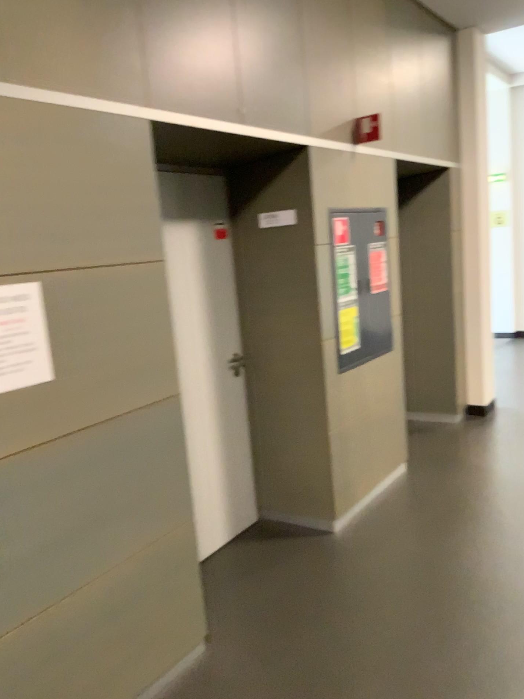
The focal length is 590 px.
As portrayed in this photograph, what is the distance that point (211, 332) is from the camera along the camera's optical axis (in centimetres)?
314

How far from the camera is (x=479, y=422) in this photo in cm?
495

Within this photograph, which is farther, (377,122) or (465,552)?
(377,122)

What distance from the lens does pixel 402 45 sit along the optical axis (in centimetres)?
375

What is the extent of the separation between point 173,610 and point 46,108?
5.89 ft

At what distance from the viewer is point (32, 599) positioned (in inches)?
69.4

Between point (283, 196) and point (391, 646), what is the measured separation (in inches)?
84.7

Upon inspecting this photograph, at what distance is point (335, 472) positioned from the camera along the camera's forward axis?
129 inches

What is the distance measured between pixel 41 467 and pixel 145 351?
1.74 ft

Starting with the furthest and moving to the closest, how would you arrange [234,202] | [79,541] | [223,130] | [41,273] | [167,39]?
[234,202] → [223,130] → [167,39] → [79,541] → [41,273]

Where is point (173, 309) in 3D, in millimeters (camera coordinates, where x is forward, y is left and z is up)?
(2849, 426, 191)

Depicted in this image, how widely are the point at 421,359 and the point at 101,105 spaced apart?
3.69 metres

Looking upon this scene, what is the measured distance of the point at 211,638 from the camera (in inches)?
98.1

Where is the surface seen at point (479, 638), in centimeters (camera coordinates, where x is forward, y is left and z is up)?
(238, -87, -115)

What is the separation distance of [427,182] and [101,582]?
393 cm

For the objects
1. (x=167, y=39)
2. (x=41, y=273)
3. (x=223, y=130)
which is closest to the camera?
(x=41, y=273)

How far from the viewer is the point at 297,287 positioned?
3.17 metres

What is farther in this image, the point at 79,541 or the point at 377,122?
the point at 377,122

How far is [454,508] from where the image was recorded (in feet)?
11.3

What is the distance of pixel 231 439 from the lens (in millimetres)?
3296

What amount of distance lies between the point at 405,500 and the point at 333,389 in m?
0.94

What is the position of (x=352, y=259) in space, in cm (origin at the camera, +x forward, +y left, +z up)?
(334, -51, 50)
